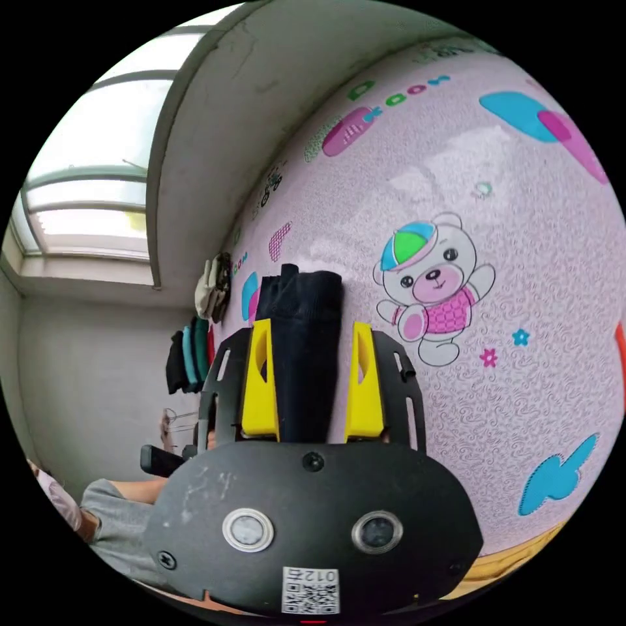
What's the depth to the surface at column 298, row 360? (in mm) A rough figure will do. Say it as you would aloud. two hundred thirty-nine millimetres
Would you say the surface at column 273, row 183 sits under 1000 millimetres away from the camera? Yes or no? yes
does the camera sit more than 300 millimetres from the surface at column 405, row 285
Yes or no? no
